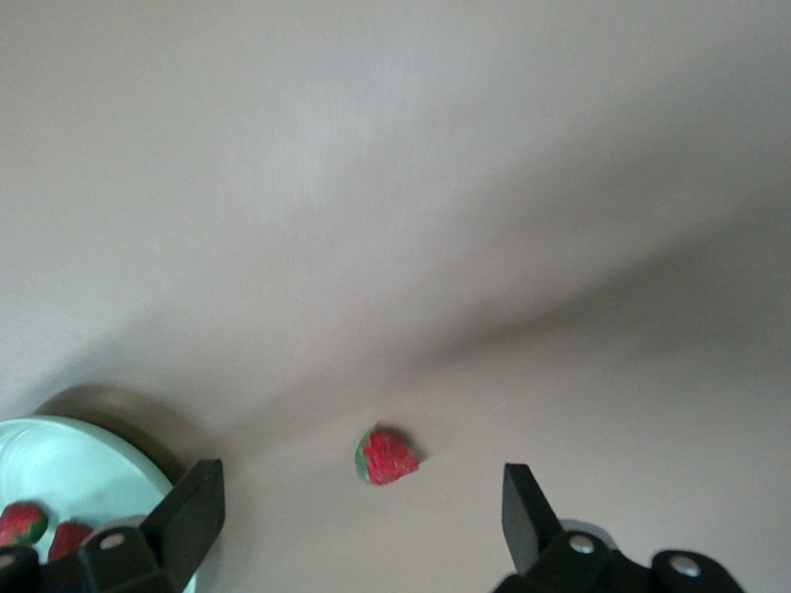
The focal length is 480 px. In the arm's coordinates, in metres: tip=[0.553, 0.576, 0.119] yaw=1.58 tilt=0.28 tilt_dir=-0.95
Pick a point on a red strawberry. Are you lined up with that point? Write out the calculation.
Red strawberry: at (22, 521)
Going straight down, the gripper lands at: (425, 345)
Offset right in the image ≈ -0.318 m
Offset up in the image ≈ -0.168 m
Image right, in the arm's axes = (cos(yaw), sin(yaw)) = (cos(1.58), sin(1.58)) = (-0.009, 1.000)
Image up, in the arm's axes = (-sin(yaw), cos(yaw)) = (-1.000, -0.009)
Move = offset right * image right + offset up * image up = -0.318 * (-0.009, 1.000) + (-0.168) * (-1.000, -0.009) = (0.171, -0.316) m
Goal = tip + move = (0.553, 0.576) + (0.171, -0.316) = (0.724, 0.260) m
Distance to move = sqrt(0.171^2 + (-0.316)^2) = 0.359 m
Lined up (within 0.02 m)? 0.359 >= 0.02, so no
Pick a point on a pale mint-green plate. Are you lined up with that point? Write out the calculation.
Pale mint-green plate: at (64, 463)
Going straight down, the gripper lands at: (425, 345)
Offset right in the image ≈ -0.283 m
Offset up in the image ≈ -0.120 m
Image right, in the arm's axes = (cos(yaw), sin(yaw)) = (cos(1.58), sin(1.58)) = (-0.009, 1.000)
Image up, in the arm's axes = (-sin(yaw), cos(yaw)) = (-1.000, -0.009)
Move = offset right * image right + offset up * image up = -0.283 * (-0.009, 1.000) + (-0.120) * (-1.000, -0.009) = (0.123, -0.282) m
Goal = tip + move = (0.553, 0.576) + (0.123, -0.282) = (0.676, 0.294) m
Distance to move = sqrt(0.123^2 + (-0.282)^2) = 0.308 m
Lined up (within 0.02 m)? 0.308 >= 0.02, so no
